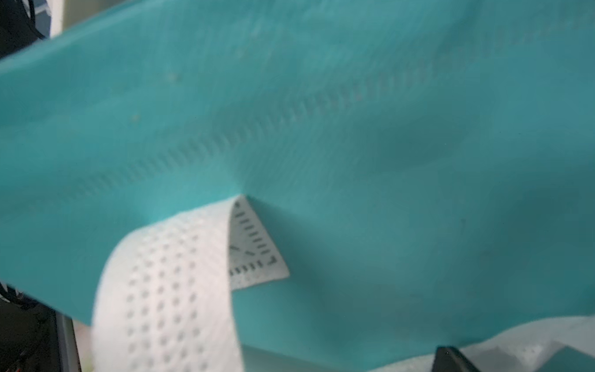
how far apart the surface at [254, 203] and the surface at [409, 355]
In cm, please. 7.7 cm.
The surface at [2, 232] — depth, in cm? 7.3 cm.
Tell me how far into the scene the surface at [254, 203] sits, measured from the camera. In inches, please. 2.5 in.
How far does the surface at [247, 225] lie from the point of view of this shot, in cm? 6.6 cm.
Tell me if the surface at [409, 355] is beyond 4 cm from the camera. Yes.
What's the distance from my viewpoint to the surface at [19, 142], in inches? 2.3 in.
